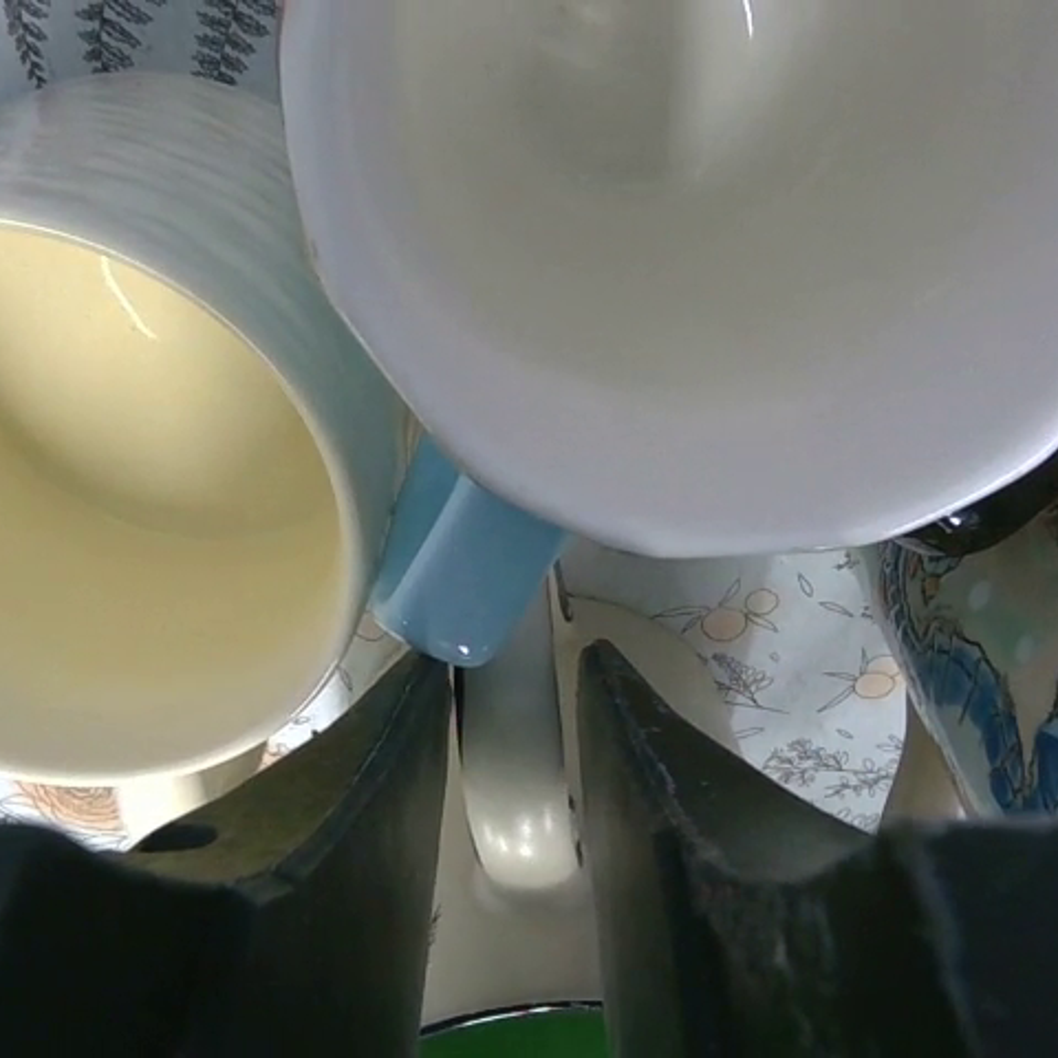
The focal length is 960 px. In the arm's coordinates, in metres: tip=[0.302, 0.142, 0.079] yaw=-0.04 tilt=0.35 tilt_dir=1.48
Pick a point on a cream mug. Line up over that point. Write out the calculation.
Cream mug: at (36, 413)
Going straight down, the gripper lands at: (510, 657)
Gap right in the picture ≈ -0.101 m
Gap up in the picture ≈ 0.013 m
Picture right, in the arm's axes = (cos(yaw), sin(yaw)) = (cos(-0.04), sin(-0.04)) = (0.999, -0.040)
Picture up, in the arm's axes = (-sin(yaw), cos(yaw)) = (0.040, 0.999)
Move = gap right * picture right + gap up * picture up = -0.101 * (0.999, -0.040) + 0.013 * (0.040, 0.999) = (-0.100, 0.017) m
Target = tip + move = (0.302, 0.142) + (-0.100, 0.017) = (0.202, 0.159) m
Distance to move = sqrt((-0.100)^2 + 0.017^2) = 0.101 m
Already lined up (within 0.02 m)? 0.101 >= 0.02, so no
